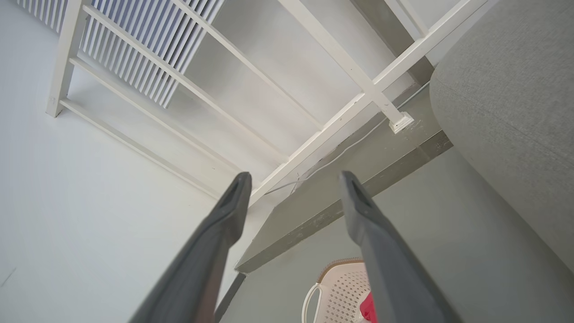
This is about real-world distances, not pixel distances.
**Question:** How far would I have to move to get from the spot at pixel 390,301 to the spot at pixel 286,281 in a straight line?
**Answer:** Approx. 91.9 cm

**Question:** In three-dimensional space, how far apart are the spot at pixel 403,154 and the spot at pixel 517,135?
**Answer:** Approx. 46.8 cm

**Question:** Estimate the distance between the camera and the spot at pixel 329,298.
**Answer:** Approx. 53.5 cm

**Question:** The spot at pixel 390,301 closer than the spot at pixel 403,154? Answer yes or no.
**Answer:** Yes

